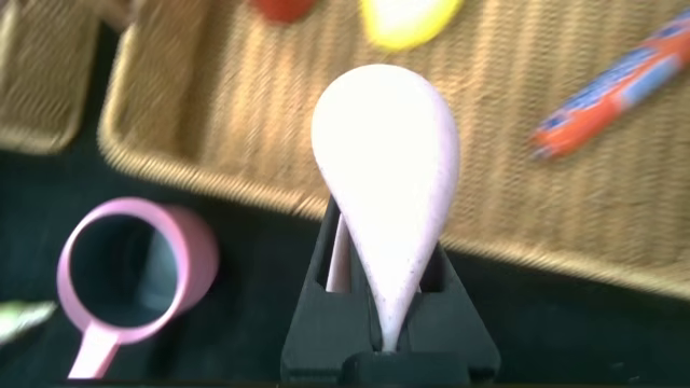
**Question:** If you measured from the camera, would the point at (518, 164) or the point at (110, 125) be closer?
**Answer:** the point at (110, 125)

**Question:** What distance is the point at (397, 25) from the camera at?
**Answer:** 22.3 centimeters

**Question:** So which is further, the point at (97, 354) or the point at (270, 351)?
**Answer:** the point at (270, 351)

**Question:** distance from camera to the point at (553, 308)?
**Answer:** 24.6 centimeters

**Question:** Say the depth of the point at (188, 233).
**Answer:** 23.4 centimeters

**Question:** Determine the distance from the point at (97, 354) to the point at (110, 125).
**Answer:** 14.7 centimeters

